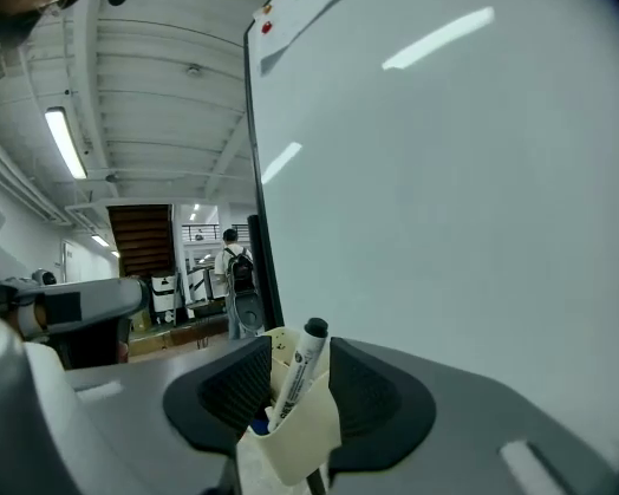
Q1. Tell me the distance between the camera and the spot at (377,139). Reply in plain English.
A1. That's 119 millimetres.

Q2. Give the depth of the spot at (317,95) relative to the camera. Reply in plain English.
A2. Maybe 155 millimetres.

Q3. Depth of the spot at (320,225) from the viewer? Reply in plain English.
A3. It's 169 millimetres away.

Q4. What margin of depth does the spot at (247,204) have over the spot at (286,317)? Reply in plain English.
A4. by 3378 millimetres

Q5. Calculate the distance from the spot at (377,139) to the spot at (320,225). Reply in plain English.
A5. They're about 87 millimetres apart.

Q6. Which is closer: the spot at (341,104), the spot at (241,111)? Reply in plain English.
A6. The spot at (341,104) is in front.

